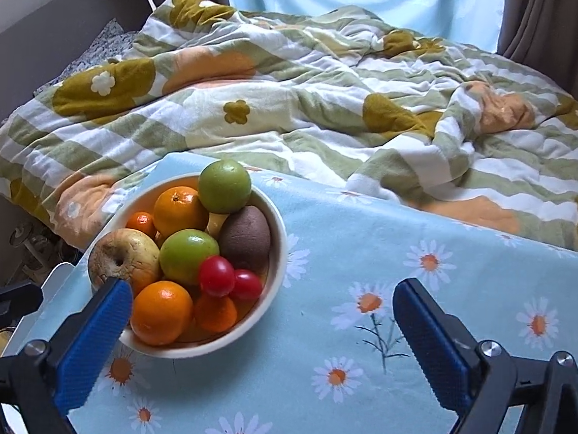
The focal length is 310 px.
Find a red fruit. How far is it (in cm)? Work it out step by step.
Location: (215, 276)
Opposite edges: (216, 255), (216, 296)
Apparent span = 296 - 255 = 41 px
True span ≈ 3.3 cm
Depth = focal length · true span / apparent span = 310 · 3.3 / 41 = 25.0 cm
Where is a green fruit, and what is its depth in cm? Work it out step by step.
Location: (223, 184)
Opposite edges: (198, 193), (250, 180)
Apparent span = √((250 - 198)² + (193 - 180)²) = 54 px
True span ≈ 5.2 cm
Depth = focal length · true span / apparent span = 310 · 5.2 / 54 = 29.9 cm
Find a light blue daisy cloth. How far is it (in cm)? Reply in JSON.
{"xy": [316, 409], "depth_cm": 20.5}
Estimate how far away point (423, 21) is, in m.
1.099
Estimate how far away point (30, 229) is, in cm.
100.7
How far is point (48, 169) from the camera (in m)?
0.724
